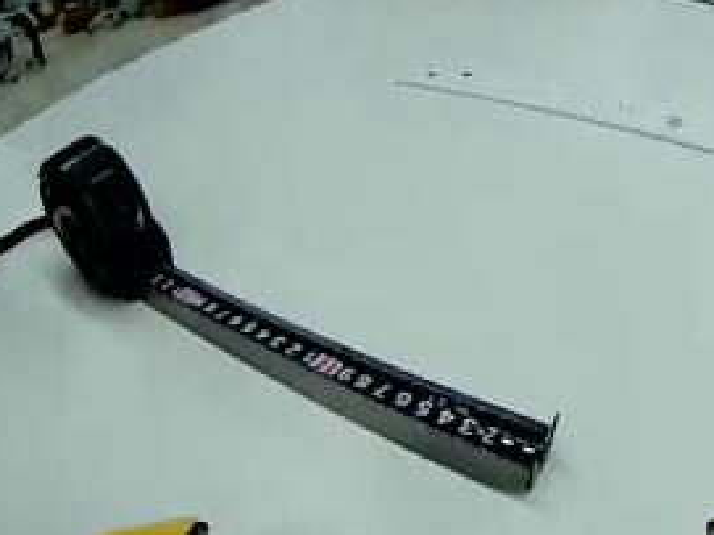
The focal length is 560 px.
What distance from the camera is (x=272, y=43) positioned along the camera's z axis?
67.8cm

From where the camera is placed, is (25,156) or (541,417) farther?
(25,156)

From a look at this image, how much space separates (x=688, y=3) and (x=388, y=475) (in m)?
0.933

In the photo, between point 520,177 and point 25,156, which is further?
point 25,156

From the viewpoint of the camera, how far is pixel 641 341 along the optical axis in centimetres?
24.5

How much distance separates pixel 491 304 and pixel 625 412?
9.0cm

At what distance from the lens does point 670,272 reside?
0.277 meters

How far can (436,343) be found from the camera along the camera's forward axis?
0.264 meters

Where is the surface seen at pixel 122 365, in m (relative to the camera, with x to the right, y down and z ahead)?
(-0.128, 0.051, 0.280)

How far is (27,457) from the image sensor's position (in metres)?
0.239

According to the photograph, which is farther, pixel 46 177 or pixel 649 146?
pixel 649 146

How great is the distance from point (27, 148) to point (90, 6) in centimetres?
484.1

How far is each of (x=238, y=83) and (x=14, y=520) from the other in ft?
1.594

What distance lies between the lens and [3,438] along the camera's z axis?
24.9cm

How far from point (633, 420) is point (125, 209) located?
0.925ft

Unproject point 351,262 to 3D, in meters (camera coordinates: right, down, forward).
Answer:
(-0.003, -0.003, 0.318)

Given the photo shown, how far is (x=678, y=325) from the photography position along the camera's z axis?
247mm

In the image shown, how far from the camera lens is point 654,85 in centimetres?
47.4

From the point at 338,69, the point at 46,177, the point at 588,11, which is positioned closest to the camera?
the point at 46,177

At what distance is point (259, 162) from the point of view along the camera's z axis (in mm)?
426

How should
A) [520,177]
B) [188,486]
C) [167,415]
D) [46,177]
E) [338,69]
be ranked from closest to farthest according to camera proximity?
[188,486], [167,415], [46,177], [520,177], [338,69]

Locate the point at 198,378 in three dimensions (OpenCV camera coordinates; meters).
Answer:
(-0.080, 0.054, 0.267)

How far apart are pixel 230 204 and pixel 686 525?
33.5cm
